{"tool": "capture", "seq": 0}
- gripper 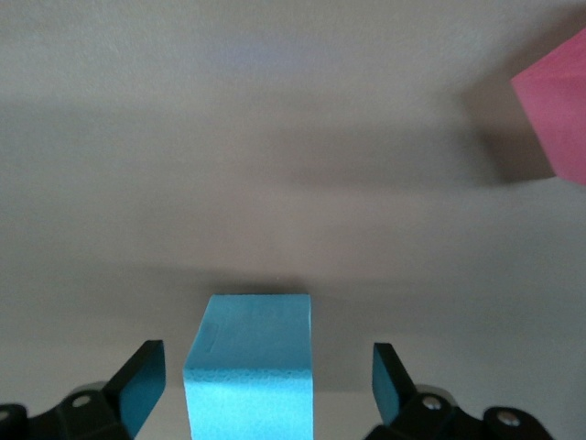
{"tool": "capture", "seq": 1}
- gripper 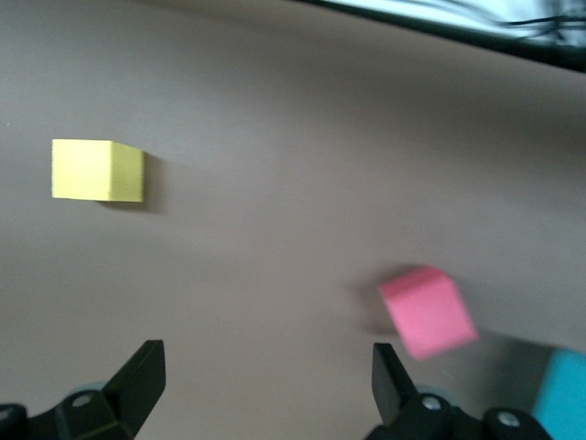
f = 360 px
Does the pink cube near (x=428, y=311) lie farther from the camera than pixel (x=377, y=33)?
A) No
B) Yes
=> A
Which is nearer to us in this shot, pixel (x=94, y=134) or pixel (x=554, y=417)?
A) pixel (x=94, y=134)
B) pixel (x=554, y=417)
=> B
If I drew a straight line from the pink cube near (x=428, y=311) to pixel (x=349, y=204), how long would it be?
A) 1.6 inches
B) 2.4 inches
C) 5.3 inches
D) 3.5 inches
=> C
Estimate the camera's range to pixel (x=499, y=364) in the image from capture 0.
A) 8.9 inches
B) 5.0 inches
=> A
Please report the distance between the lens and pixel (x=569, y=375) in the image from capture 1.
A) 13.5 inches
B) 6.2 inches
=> A
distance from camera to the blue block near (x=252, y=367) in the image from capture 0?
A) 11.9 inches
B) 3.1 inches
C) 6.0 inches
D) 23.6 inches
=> C
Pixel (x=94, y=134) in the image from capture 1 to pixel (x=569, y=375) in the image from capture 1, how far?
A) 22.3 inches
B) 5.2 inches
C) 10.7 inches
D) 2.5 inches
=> A
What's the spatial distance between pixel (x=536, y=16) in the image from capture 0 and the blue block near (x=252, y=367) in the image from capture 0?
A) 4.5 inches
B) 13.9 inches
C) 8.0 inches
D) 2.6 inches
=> C
